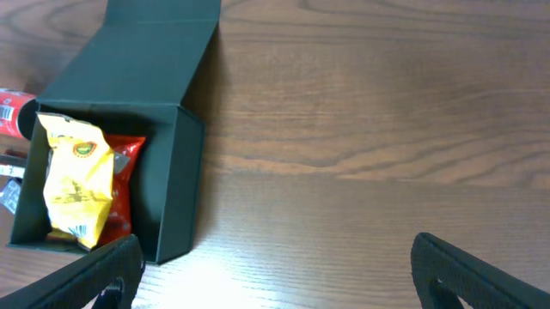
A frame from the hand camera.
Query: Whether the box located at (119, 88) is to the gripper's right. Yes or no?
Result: no
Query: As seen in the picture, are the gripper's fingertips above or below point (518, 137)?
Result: below
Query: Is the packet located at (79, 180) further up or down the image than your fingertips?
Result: up
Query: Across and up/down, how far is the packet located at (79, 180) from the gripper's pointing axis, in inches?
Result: 9.3 in to the left; 3.9 in down
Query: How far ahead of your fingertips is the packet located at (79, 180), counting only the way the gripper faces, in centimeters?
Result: about 21.8 cm
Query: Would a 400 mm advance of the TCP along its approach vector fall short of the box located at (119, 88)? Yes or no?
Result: no
